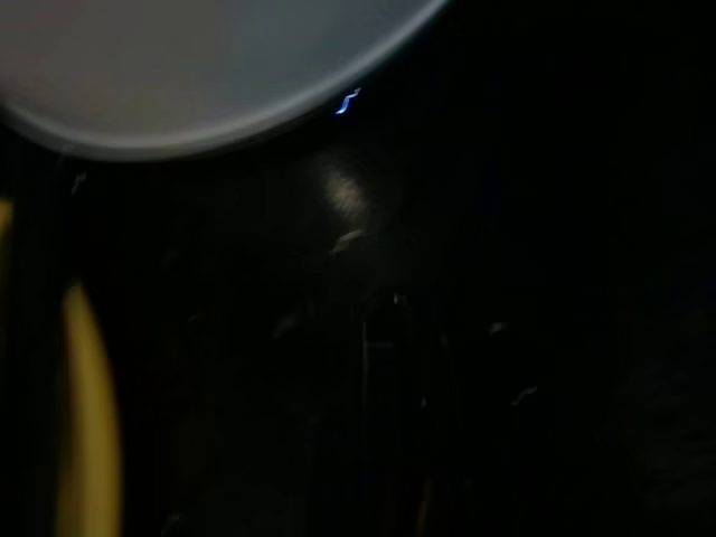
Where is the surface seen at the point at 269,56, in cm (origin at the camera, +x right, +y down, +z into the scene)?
(-1.9, -4.3, 9.4)

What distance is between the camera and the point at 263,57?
0.308 feet

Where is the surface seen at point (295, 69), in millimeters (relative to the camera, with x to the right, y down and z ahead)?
(-14, -41, 94)

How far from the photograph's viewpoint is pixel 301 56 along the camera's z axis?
3.68 inches

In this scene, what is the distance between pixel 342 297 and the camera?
94 millimetres

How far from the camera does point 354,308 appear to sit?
9.2cm

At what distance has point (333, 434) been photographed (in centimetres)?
7.9

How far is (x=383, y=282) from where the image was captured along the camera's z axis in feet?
0.299

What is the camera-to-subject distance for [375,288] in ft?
0.299

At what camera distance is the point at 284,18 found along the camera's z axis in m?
0.092

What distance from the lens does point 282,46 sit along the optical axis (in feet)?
0.306

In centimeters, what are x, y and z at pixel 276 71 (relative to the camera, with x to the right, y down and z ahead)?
(-1.8, -4.1, 9.4)
